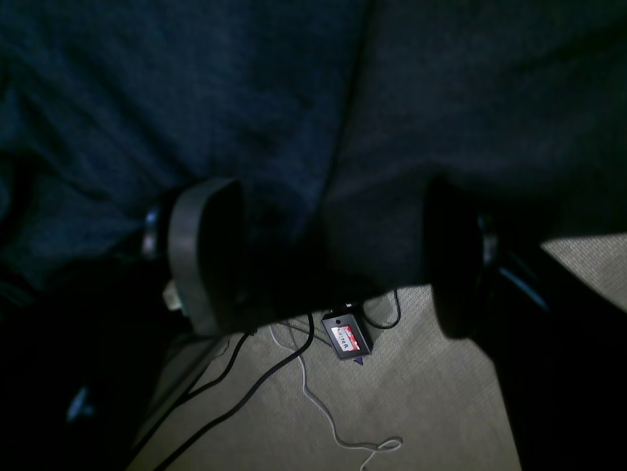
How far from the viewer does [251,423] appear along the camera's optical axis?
1.289 meters

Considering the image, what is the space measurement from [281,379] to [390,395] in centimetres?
35.3

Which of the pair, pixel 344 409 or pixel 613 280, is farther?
pixel 344 409

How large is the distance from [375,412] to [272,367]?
0.354 metres

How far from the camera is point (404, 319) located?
3.158 ft

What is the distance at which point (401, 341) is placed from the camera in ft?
3.239

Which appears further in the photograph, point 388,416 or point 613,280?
point 388,416

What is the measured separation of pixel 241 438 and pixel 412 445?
0.625 meters

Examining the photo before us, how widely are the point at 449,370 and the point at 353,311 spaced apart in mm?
339

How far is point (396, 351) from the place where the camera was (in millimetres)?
1003

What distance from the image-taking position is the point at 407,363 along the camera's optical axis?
3.295ft

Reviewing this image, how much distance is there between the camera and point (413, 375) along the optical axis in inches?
39.88

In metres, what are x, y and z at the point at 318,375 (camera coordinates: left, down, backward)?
(-0.017, 0.436, -1.117)

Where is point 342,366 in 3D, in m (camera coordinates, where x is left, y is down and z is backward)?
(-0.089, 0.394, -1.077)

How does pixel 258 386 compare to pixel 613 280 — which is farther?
pixel 258 386

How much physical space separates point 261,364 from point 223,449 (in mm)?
493

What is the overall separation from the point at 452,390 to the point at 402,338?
0.209 meters

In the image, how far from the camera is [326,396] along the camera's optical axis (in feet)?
3.732

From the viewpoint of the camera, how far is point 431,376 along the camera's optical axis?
0.997 m

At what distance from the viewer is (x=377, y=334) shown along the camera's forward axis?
1.003 meters

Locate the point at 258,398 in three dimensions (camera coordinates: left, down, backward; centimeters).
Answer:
(18.7, 55.8, -123.4)
